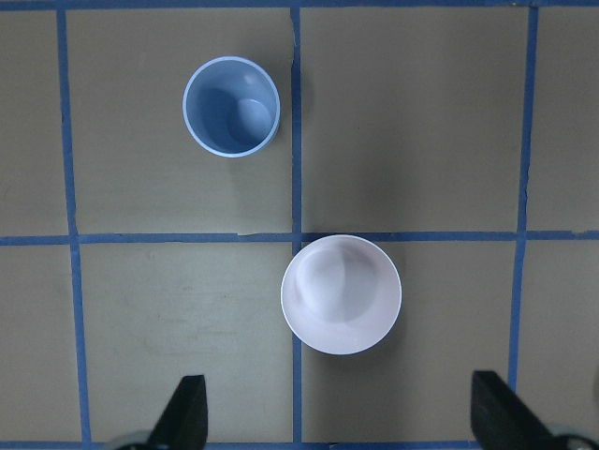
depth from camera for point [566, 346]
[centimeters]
48.1
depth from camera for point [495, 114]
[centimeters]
45.2
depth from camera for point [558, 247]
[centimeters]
46.8
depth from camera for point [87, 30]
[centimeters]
44.5
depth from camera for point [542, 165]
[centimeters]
45.8
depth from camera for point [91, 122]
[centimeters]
45.5
